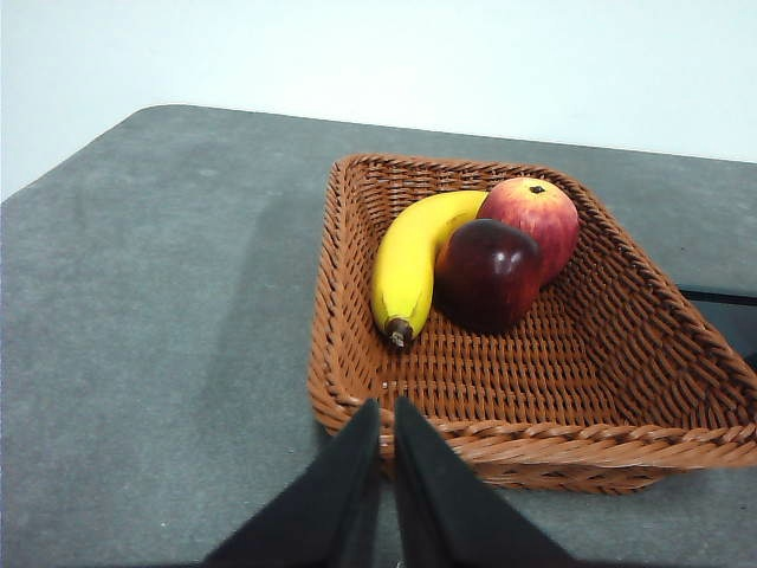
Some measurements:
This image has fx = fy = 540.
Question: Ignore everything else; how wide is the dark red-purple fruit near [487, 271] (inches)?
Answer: 2.3 in

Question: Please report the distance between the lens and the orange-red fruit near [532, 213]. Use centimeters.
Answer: 33.9 cm

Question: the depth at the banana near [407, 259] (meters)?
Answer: 0.316 m

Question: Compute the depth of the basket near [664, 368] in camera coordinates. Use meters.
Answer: 0.271 m

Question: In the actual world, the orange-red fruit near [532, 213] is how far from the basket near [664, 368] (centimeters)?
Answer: 12.0 cm

